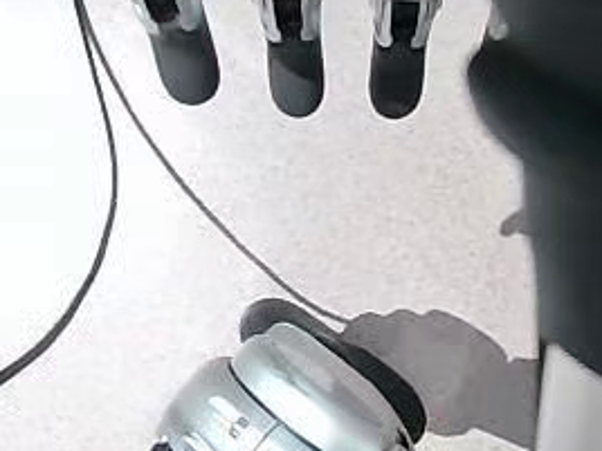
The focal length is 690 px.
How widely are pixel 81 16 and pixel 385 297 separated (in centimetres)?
36.7

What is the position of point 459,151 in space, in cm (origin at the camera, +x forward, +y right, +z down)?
(66.8, 15.3, -7.0)

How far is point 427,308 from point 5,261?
1.271ft

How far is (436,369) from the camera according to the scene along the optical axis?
0.650 m

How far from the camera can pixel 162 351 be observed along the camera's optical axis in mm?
631

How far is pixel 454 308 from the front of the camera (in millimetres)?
655

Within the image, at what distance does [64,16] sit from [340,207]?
29.1 cm

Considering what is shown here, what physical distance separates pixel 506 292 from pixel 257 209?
253mm

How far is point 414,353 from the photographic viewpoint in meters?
0.651

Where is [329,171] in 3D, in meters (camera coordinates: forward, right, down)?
(0.662, 0.027, -0.050)

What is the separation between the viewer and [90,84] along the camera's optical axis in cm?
63.5

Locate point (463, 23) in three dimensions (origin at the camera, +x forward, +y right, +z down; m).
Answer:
(0.679, 0.156, -0.191)

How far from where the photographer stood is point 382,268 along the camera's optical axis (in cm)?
65.6

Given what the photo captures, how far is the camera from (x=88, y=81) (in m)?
0.635

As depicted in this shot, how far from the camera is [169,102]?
0.650 m

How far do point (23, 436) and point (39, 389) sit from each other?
1.78 inches

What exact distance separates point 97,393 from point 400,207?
1.084 ft

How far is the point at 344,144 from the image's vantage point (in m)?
0.664
